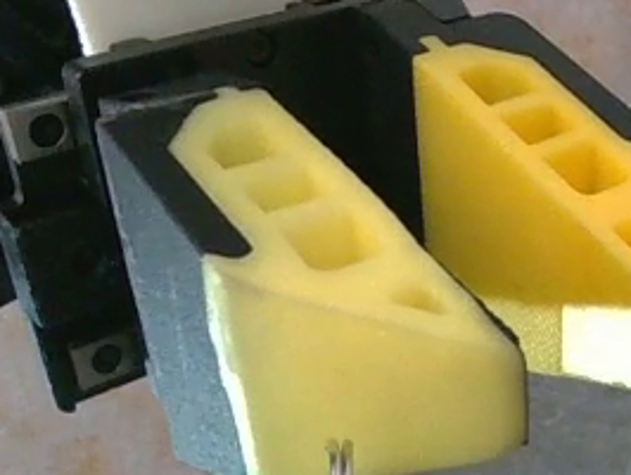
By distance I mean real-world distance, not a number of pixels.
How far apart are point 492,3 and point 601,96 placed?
69.9 cm

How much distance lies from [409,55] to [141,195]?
5.5 centimetres

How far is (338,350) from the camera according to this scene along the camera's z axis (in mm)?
110

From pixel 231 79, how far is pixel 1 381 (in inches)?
27.92

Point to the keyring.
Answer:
(338, 473)

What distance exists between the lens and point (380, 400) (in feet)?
0.37

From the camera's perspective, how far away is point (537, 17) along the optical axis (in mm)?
831

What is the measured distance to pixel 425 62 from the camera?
15.1cm

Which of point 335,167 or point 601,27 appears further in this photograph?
point 601,27

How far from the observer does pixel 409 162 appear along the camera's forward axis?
0.16 m

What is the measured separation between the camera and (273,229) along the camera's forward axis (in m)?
0.12

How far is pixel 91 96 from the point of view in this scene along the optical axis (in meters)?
0.15

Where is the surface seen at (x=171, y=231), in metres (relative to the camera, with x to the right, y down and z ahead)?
(-0.018, -0.001, 0.119)

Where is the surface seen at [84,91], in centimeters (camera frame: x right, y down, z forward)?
(-3.6, -2.3, 14.6)

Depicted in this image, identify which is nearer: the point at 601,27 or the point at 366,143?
the point at 366,143

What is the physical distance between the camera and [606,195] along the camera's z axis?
5.14 inches

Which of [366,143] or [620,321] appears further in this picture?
[366,143]
